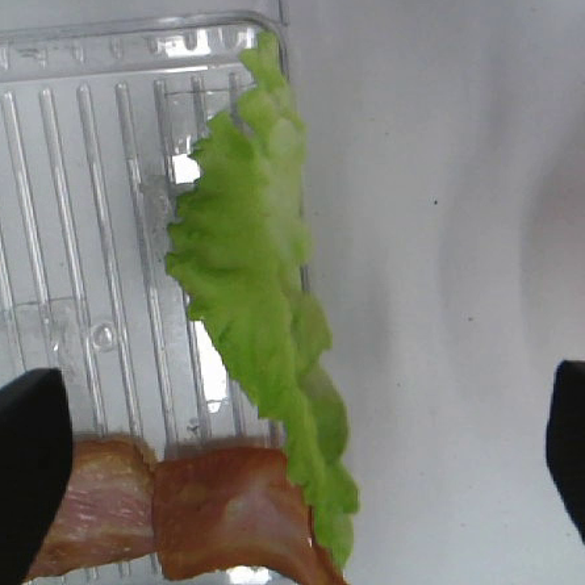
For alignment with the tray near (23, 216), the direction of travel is left.
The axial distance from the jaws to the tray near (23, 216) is 88 mm.
